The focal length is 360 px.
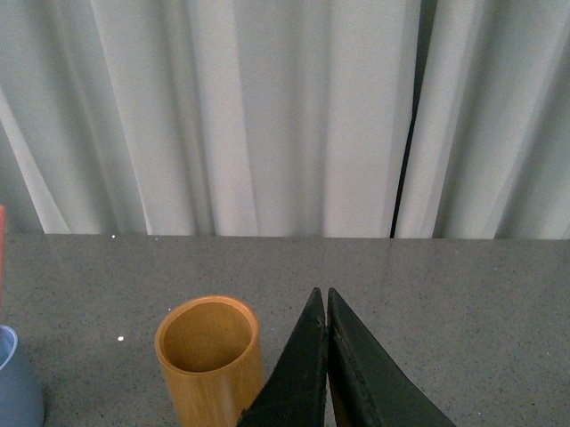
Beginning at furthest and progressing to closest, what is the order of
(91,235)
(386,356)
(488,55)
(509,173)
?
(91,235) → (509,173) → (488,55) → (386,356)

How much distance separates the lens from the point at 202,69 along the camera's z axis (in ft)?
1.618

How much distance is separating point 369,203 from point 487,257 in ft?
0.699

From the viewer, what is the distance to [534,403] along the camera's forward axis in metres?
0.363

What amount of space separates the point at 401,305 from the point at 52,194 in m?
0.594

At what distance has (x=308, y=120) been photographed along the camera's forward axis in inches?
21.40

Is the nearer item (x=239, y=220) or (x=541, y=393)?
(x=541, y=393)

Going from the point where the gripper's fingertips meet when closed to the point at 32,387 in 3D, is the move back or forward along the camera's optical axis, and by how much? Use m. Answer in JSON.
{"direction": "forward", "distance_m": 0.224}

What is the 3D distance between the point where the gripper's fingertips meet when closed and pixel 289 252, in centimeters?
49.7

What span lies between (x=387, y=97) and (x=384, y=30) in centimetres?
8.6

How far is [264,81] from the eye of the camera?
1.632 ft

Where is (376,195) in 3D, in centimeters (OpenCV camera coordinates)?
(15.1, -3.8, 58.7)

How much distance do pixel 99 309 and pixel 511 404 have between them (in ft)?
1.675

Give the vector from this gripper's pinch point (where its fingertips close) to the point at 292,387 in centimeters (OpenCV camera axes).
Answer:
(-0.7, 0.8, -3.6)

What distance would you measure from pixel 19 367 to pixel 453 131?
1.969 ft

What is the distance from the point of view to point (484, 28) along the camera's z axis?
0.479 m

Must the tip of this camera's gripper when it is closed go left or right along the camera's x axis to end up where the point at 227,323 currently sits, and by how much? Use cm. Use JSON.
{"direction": "left", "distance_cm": 6.0}

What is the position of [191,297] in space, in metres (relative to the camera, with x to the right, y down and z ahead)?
(-0.134, 0.114, 0.505)

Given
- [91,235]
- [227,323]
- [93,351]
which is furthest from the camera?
[91,235]

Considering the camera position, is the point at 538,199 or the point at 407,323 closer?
the point at 407,323

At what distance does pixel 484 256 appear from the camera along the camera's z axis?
1.910 feet

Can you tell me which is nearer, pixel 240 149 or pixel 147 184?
pixel 240 149

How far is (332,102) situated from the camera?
510 mm

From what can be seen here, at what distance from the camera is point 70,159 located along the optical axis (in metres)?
0.572

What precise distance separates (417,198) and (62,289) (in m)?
0.573

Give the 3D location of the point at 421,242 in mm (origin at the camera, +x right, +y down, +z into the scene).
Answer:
(239, 43, 618)

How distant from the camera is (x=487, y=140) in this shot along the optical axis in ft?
1.797
